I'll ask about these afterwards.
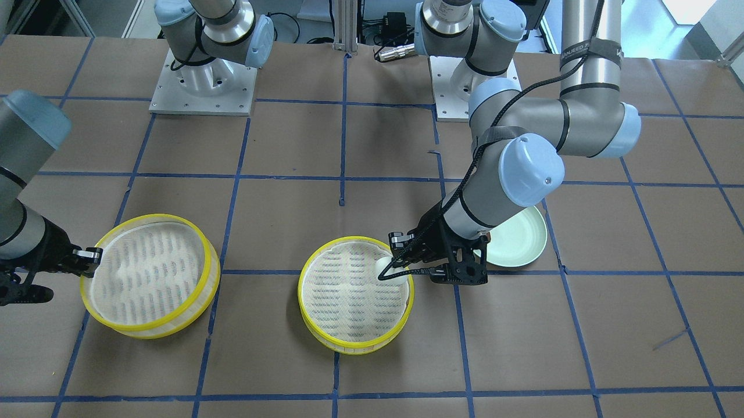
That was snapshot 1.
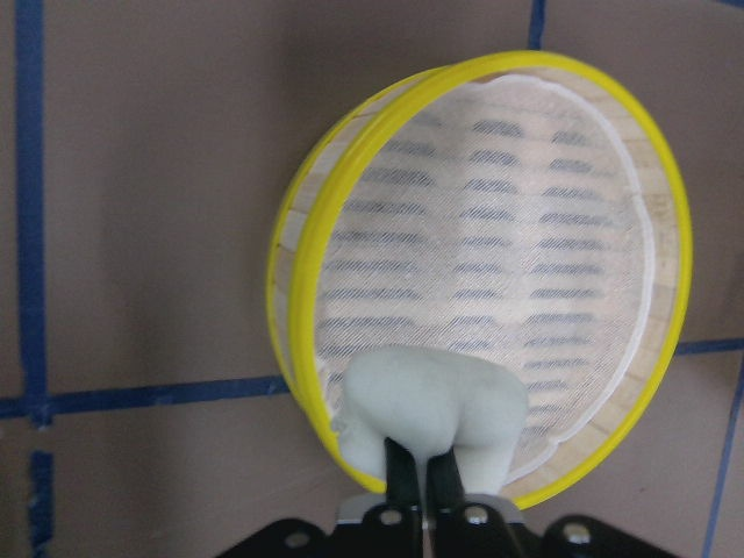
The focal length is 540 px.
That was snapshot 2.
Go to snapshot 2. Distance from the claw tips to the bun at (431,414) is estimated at 2.7 centimetres.
